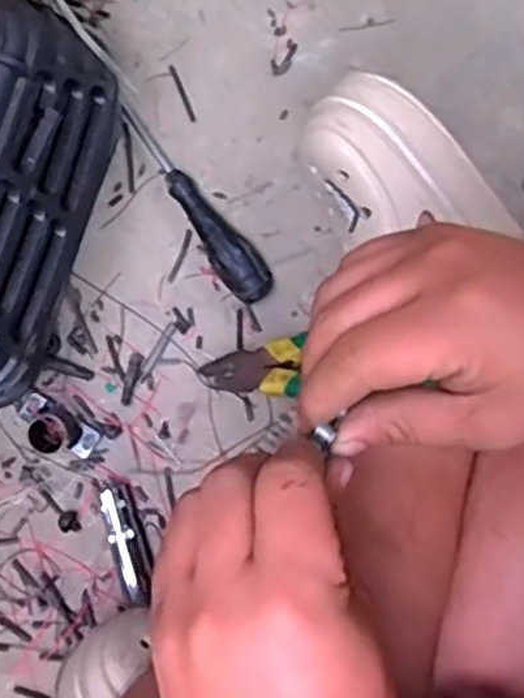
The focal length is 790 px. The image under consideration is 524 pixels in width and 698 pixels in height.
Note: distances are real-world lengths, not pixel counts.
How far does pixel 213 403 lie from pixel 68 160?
213 millimetres

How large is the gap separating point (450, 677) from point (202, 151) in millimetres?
381

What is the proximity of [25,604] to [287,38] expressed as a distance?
471 mm

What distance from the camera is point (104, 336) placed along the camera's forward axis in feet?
1.919

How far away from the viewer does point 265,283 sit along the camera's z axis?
576mm

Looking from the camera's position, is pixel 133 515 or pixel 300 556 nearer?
pixel 300 556

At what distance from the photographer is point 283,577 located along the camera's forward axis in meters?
0.250

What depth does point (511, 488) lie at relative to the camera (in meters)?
0.467

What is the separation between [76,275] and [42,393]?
0.092m

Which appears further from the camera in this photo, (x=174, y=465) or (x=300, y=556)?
(x=174, y=465)

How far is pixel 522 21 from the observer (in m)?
0.645

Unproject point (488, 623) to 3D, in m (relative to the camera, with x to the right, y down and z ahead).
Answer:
(0.116, 0.144, 0.469)

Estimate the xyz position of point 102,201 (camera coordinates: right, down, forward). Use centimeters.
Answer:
(-12.5, -11.6, 59.4)

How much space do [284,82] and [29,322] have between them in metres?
0.290

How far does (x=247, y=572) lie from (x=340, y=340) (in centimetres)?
9.5

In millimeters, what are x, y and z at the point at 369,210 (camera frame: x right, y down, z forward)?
(64, -88, 503)

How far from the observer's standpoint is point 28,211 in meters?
0.435

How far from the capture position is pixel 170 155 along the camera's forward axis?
0.597 metres

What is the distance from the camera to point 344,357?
0.997ft

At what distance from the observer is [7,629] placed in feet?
1.843
